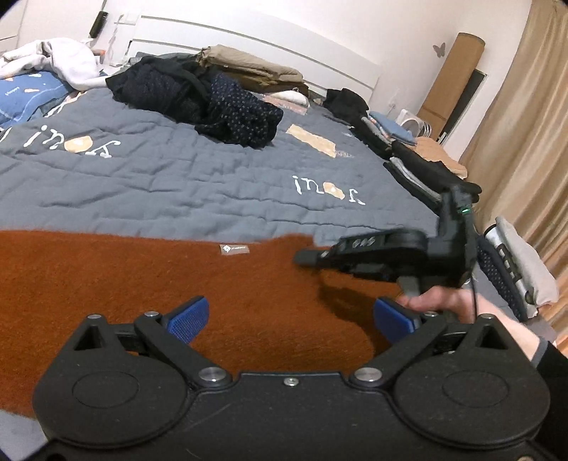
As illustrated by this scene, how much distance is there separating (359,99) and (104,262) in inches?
69.42

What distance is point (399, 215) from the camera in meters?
0.658

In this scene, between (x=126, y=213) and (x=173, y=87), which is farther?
(x=173, y=87)

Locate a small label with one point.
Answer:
(233, 248)

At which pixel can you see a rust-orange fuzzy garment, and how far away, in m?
[177,280], 0.239 m

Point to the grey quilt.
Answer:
(177, 177)

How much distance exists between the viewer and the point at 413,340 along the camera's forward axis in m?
0.075

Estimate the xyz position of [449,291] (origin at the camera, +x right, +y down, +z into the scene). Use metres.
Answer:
(0.139, 0.050, 0.202)

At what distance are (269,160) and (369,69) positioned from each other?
1.575m

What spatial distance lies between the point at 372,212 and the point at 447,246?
40.4 cm

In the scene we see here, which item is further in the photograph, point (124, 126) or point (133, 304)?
point (124, 126)

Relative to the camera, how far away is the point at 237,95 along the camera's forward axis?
1.814 feet

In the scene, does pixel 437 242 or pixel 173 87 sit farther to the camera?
pixel 173 87

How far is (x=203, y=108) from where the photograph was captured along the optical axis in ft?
1.864

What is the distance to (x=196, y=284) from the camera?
0.247m

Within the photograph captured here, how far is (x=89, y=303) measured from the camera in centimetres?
17.6

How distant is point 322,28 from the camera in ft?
4.441

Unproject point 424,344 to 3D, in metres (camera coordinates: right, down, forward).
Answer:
(0.041, 0.034, 0.071)

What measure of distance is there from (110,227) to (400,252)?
1.013 ft

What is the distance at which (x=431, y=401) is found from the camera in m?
0.045
